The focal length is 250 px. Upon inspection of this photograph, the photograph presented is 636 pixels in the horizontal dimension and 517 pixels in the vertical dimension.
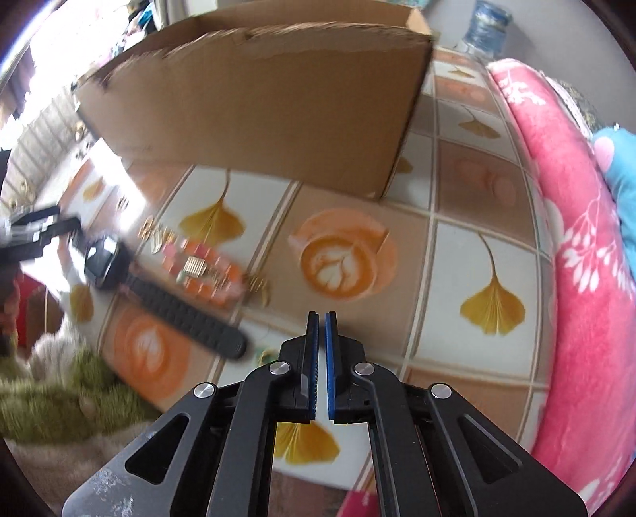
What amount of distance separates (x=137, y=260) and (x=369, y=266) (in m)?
0.151

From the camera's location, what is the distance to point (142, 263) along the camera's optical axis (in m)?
0.128

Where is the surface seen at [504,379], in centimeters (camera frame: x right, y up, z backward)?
(10.5, -6.9, -10.2)

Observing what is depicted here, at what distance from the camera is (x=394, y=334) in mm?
117

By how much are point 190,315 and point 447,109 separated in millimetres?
306

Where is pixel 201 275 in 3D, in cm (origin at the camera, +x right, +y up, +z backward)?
(-7.1, -0.8, -12.7)

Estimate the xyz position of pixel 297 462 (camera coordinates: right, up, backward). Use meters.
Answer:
(-0.014, -0.098, -0.089)

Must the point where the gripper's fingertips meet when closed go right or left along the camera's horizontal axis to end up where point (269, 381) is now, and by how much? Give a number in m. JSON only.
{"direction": "left", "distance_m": 0.019}

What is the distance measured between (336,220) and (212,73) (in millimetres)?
128

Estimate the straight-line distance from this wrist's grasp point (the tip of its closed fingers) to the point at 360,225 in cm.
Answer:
6.3

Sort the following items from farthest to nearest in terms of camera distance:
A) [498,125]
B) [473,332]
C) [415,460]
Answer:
[498,125] → [473,332] → [415,460]

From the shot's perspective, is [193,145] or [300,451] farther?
[193,145]

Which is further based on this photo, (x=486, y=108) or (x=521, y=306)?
(x=486, y=108)

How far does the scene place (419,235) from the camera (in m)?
0.142

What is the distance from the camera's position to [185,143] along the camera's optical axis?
0.160 metres

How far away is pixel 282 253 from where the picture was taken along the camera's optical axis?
0.134m

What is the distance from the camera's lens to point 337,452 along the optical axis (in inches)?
3.61

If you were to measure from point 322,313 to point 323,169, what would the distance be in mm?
90

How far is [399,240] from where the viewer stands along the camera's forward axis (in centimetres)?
14.0

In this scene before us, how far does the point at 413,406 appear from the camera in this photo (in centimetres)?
6.4

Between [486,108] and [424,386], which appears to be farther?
[486,108]

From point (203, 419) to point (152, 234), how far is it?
0.137m

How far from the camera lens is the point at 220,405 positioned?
0.062 meters

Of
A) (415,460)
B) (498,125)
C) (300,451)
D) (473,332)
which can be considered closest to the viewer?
(415,460)

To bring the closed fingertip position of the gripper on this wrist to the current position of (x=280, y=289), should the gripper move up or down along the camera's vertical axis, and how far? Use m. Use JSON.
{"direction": "up", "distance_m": 0.022}

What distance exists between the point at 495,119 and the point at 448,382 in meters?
0.298

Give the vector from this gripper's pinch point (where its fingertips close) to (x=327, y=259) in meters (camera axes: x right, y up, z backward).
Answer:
(0.000, 0.037, -0.005)
